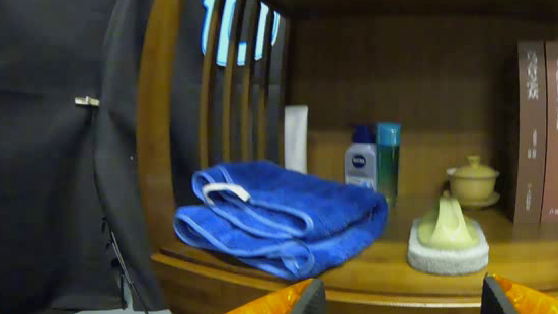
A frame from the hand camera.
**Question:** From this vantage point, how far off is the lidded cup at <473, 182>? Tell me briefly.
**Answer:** It's 16.1 inches away.

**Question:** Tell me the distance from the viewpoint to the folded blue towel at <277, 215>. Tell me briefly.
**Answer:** It's 12.1 inches away.

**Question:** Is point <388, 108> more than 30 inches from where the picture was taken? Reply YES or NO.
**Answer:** NO.

